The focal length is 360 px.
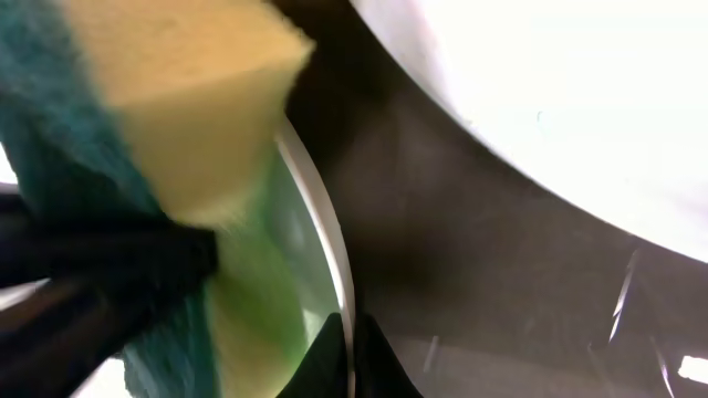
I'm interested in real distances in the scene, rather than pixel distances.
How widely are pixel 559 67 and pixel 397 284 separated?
0.063 m

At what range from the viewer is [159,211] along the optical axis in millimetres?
73

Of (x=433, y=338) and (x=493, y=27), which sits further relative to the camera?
(x=433, y=338)

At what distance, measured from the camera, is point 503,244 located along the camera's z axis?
0.083m

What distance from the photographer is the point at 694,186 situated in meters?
0.056

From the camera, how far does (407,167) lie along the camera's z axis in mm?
87

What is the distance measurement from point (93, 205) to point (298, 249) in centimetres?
4.5

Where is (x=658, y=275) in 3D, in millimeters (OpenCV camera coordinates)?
(63, 16, 73)

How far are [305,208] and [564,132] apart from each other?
57 millimetres

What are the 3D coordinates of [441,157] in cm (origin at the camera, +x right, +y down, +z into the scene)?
(2.1, -0.9, 8.3)

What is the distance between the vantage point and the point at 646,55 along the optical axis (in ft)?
0.187

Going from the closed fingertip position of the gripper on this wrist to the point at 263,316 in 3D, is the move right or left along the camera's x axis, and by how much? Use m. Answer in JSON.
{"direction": "left", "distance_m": 0.022}

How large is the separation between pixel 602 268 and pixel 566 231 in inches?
0.42

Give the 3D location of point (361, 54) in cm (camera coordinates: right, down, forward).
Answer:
(0.2, -3.3, 8.2)

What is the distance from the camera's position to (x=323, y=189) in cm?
9.4

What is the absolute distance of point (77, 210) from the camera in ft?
0.210

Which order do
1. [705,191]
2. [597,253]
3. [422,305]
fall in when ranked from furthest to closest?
[422,305]
[597,253]
[705,191]

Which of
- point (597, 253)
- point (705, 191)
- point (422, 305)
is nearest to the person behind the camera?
point (705, 191)

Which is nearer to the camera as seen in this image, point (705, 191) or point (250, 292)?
point (705, 191)

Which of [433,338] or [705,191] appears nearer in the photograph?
[705,191]

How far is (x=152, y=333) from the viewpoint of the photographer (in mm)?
79

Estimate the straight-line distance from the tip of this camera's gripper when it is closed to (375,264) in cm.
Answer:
1.8

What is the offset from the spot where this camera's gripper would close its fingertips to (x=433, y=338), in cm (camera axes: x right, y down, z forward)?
(2.3, 0.4, 0.3)

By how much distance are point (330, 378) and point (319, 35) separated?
0.241 feet

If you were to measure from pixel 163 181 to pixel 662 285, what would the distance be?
102 millimetres

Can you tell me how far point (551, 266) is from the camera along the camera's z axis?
8.0cm
